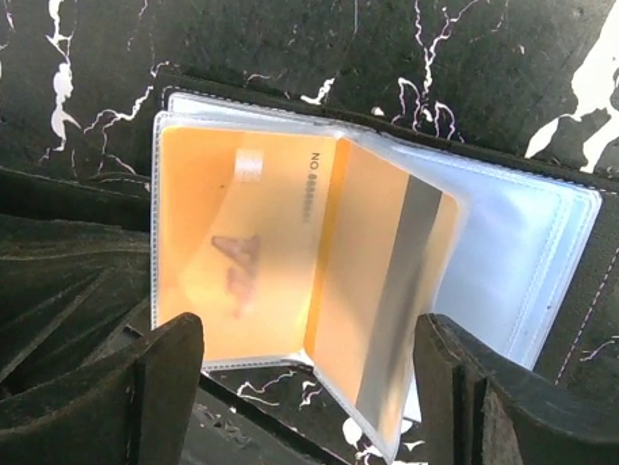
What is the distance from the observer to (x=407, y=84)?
16.0 centimetres

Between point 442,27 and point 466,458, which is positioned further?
point 442,27

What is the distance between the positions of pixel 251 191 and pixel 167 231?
1.12 inches

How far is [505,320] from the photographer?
0.17 m

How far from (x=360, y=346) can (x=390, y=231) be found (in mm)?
43

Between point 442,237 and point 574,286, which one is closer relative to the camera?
point 442,237

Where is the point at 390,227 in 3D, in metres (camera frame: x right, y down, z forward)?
(0.024, -0.001, 0.156)

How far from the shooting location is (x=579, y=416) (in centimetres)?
7.2

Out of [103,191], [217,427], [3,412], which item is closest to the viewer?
[3,412]

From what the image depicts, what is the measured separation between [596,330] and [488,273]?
0.04 metres

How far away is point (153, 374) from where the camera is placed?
0.355 ft

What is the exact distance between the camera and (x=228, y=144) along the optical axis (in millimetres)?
160

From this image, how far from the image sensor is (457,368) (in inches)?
4.18

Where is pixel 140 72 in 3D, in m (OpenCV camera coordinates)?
(-0.059, -0.056, 0.192)

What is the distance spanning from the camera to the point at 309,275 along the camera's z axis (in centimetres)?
19.0

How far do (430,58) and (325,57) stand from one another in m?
0.03

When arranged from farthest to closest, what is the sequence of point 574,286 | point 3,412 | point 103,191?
point 103,191 > point 574,286 > point 3,412

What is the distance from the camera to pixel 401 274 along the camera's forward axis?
6.11 inches

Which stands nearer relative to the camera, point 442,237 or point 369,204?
point 442,237

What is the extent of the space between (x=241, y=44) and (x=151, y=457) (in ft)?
0.41

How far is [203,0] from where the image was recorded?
17.4 cm

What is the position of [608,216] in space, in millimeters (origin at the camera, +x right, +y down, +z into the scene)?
(88, -5, 152)
